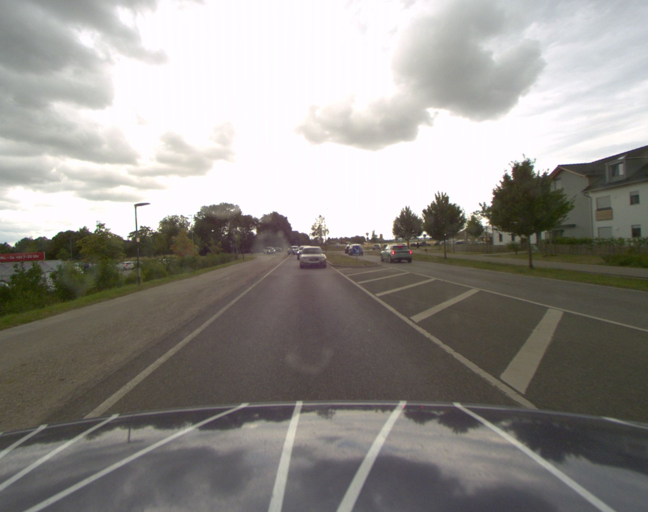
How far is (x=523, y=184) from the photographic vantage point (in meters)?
20.0

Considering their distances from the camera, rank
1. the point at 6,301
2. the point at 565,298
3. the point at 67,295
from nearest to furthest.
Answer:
the point at 565,298 < the point at 6,301 < the point at 67,295

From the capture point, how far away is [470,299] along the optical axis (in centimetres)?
906

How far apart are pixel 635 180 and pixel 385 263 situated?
22342mm

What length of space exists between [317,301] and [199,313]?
129 inches

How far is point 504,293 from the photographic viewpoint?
9.87 m

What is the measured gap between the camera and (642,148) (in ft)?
106

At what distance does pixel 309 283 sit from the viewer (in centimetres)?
1305

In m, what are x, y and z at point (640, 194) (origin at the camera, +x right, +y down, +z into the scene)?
(26.50, -5.28, 28.08)

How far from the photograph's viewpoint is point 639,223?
28.3 meters

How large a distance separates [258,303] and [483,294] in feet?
22.3

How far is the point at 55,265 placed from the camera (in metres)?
17.3

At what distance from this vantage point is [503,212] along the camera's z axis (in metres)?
19.9

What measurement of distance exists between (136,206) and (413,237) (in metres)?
37.3

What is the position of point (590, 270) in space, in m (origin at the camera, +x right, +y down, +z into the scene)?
(15.81, 0.83, 19.74)

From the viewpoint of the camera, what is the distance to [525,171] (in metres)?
20.1

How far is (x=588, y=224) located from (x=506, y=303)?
3319 cm

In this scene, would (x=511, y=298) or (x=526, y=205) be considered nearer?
(x=511, y=298)

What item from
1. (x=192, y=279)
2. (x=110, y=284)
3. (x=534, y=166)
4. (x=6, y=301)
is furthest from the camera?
(x=534, y=166)

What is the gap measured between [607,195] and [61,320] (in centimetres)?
4145

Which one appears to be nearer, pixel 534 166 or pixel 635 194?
pixel 534 166

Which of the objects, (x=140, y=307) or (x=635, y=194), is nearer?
(x=140, y=307)

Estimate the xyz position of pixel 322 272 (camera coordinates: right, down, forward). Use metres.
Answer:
(-0.20, 0.94, 18.08)
